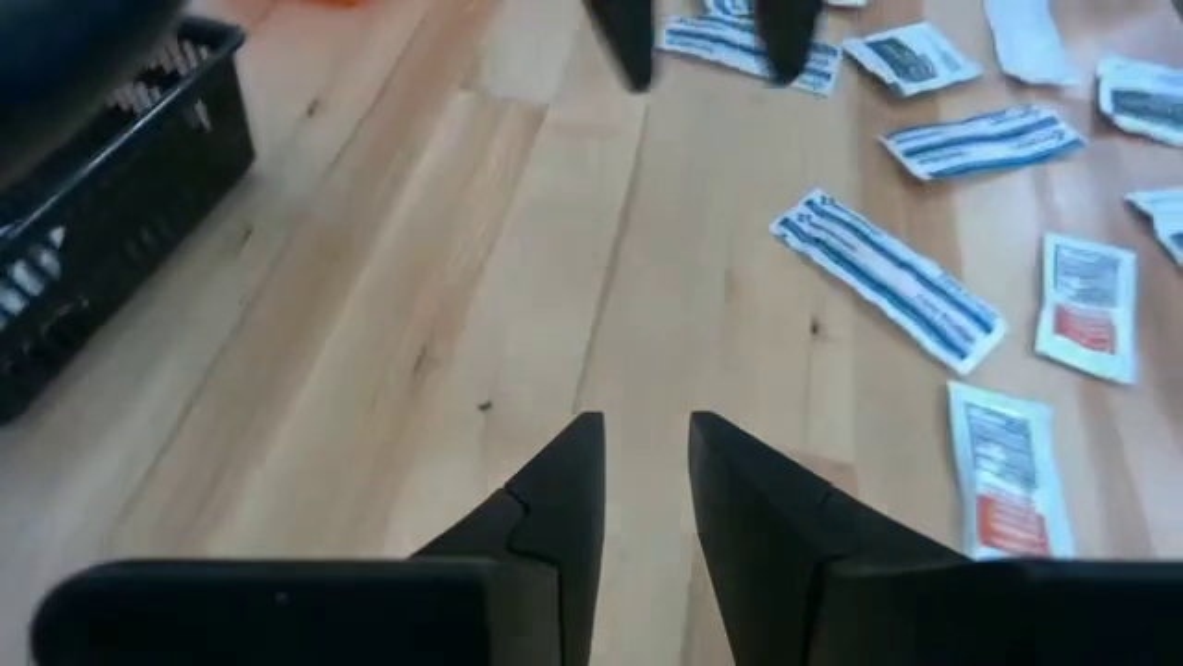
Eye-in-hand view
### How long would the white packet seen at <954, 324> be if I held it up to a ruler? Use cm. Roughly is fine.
About 9 centimeters

